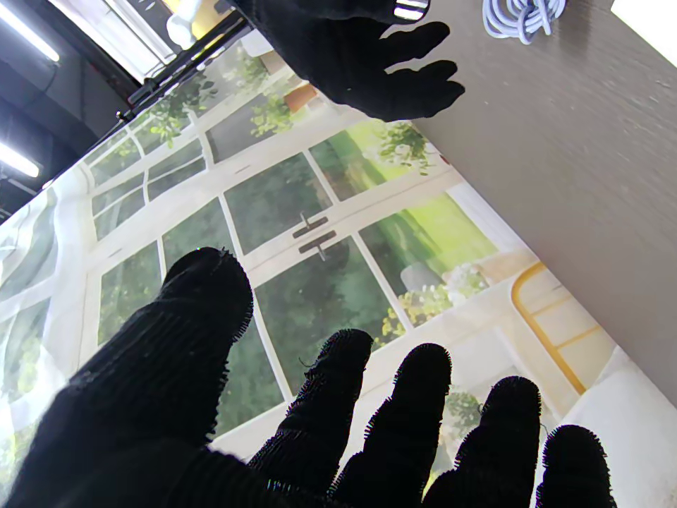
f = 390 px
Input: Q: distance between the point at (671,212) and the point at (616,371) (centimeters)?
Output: 30 cm
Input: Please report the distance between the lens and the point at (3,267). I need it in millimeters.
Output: 1014 mm
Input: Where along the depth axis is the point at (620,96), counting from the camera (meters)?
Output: 0.23 m
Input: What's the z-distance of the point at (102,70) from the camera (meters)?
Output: 3.84 m
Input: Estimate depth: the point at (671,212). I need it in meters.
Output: 0.24 m
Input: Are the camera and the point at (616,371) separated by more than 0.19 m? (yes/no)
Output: yes
